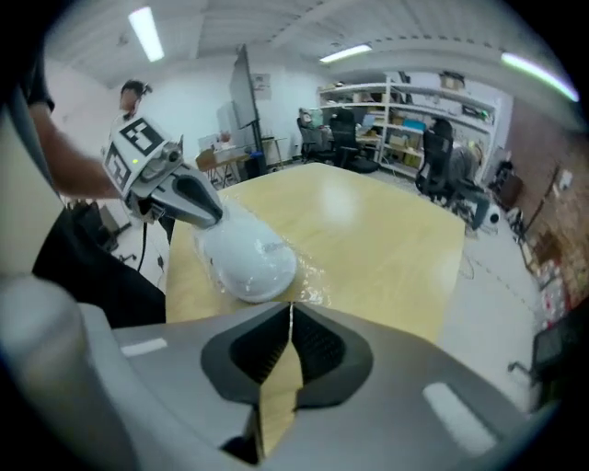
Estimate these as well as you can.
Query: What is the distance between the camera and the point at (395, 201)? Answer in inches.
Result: That's 11.6 in.
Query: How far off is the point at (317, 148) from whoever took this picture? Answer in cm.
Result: Maybe 205.1 cm.
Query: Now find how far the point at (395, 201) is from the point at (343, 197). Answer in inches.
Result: roughly 5.2 in
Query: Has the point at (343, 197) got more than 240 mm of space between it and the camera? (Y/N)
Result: Y
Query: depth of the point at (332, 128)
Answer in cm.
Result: Depth: 145.9 cm.
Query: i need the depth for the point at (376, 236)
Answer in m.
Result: It's about 0.215 m away.
